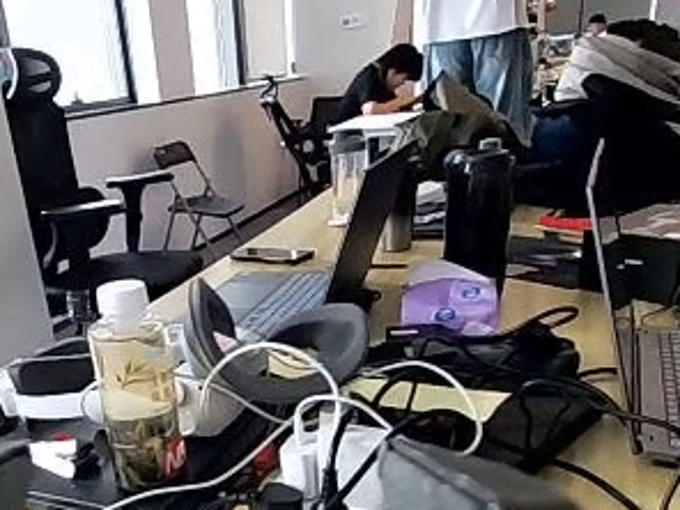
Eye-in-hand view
(1) Out of the surface at x=237, y=348 and the surface at x=573, y=387, which is closer in?
Solution: the surface at x=237, y=348
(2) i need the depth for the surface at x=228, y=453
Solution: 614 millimeters
(3) Check whether the surface at x=21, y=391 lies at a greater depth than the surface at x=364, y=189.
Solution: nope
(4) What's the camera's distance to the surface at x=290, y=279?
Solution: 1253 millimeters
(5) What's the straight distance from the surface at x=21, y=391 over to the surface at x=573, y=387?
Solution: 572 millimeters
(6) Determine the distance from the surface at x=290, y=279 to the surface at x=364, y=189.
Solution: 341 millimeters
(7) Compute the depth of the surface at x=157, y=456 in camera coordinates.
Solution: 570 millimeters
